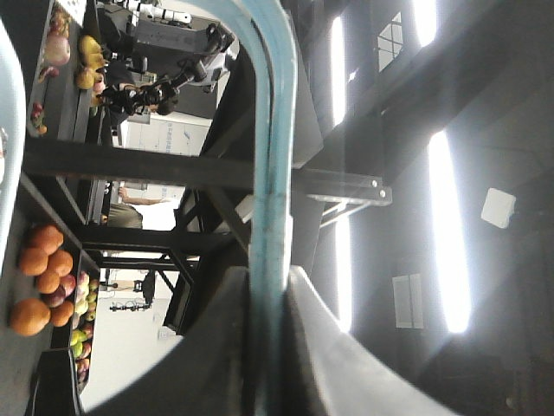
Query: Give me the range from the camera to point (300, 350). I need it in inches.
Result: 3.3 inches
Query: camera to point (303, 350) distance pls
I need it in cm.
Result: 8.2 centimetres
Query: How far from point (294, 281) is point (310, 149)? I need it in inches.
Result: 35.2 inches
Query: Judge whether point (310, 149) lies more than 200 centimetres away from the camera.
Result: No
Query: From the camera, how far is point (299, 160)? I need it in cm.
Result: 99.4 centimetres
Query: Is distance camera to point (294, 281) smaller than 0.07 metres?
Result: No
